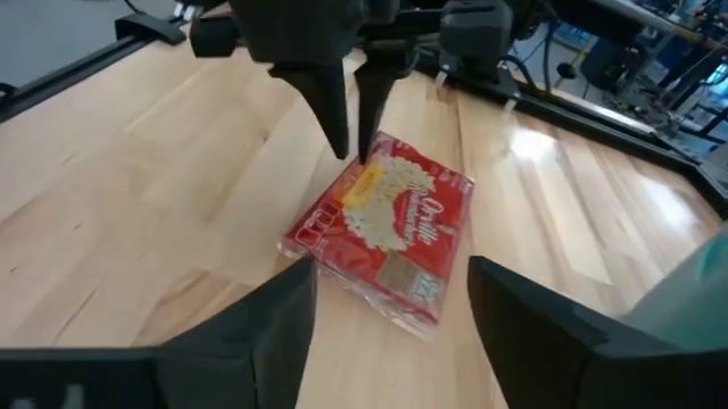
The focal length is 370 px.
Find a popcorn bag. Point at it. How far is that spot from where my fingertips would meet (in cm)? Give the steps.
Where the fingertips would meet: pixel (396, 269), depth ≈ 10.9 cm
Popcorn bag: pixel (381, 227), depth ≈ 26.2 cm
Ahead = object depth - fingertip depth = 26.2 - 10.9 = 15.3 cm
Right of the fingertips ≈ 0.4 cm
Down from the fingertips ≈ -0.4 cm
Total distance = √(ahead² + right² + down²) = √(15.3² + 0.4² + (-0.4)²) = 15.3 cm
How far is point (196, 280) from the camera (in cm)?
19.6
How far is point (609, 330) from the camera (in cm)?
6.2
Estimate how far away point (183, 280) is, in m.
0.194
